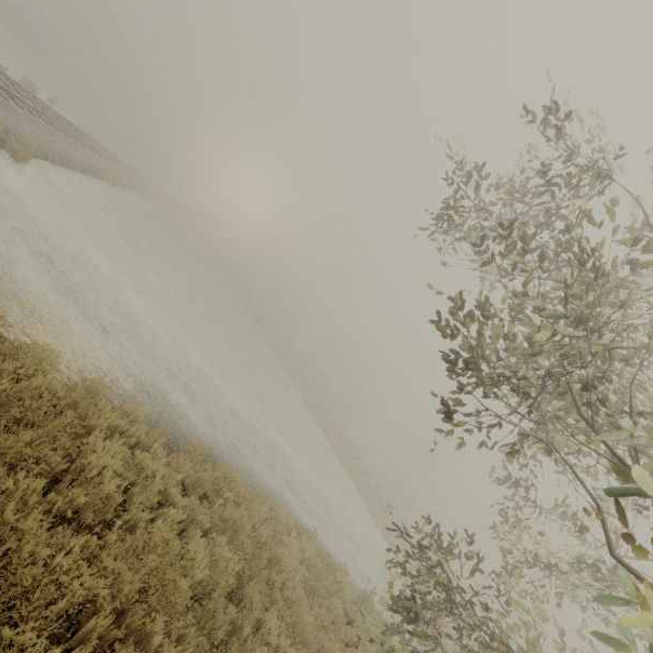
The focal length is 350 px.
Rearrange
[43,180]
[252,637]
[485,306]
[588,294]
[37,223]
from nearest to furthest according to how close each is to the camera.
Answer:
[588,294] < [485,306] < [252,637] < [37,223] < [43,180]

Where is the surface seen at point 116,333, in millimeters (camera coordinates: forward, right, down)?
(9292, -5667, 194)

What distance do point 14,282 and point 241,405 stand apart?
32.7 feet

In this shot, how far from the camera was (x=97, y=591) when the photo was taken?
3.42 metres

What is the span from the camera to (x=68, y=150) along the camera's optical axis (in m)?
17.8

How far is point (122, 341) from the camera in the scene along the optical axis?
30.6 feet

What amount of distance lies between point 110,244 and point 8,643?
16.6 metres

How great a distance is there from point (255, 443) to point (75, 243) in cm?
948

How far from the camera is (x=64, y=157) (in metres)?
16.9

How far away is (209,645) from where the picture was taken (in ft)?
14.1

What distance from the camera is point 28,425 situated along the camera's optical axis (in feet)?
13.9

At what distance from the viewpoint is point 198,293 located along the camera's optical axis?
29.5 m

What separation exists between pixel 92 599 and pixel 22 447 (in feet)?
5.97

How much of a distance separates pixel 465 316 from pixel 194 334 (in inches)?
608

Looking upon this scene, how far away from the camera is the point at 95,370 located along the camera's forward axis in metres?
7.06

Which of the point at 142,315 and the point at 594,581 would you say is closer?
the point at 594,581

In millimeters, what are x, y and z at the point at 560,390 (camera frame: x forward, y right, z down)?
(4274, 2878, 794)

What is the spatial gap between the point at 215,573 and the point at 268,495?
215 inches

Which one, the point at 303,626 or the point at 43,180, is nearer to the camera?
the point at 303,626

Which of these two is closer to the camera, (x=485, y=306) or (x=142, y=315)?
(x=485, y=306)

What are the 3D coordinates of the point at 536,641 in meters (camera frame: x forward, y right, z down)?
(5.87, 3.54, 5.31)

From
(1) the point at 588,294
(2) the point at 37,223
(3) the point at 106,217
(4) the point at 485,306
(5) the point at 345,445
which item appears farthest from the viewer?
(5) the point at 345,445
